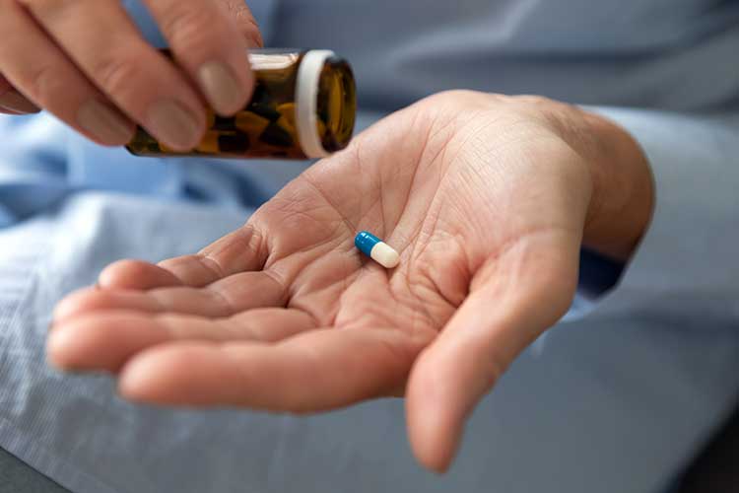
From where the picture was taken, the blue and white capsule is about 14.7 inches away.
